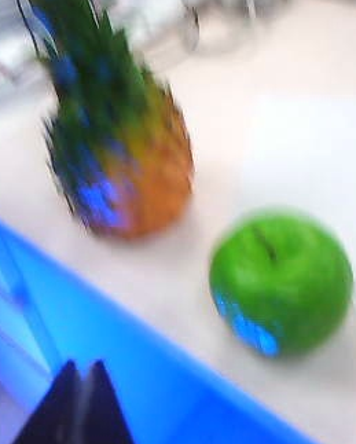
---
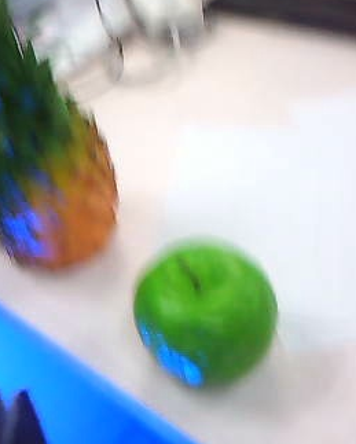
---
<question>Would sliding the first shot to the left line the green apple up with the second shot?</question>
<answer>yes</answer>
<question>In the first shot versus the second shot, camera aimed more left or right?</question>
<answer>left</answer>
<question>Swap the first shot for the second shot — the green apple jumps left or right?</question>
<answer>left</answer>
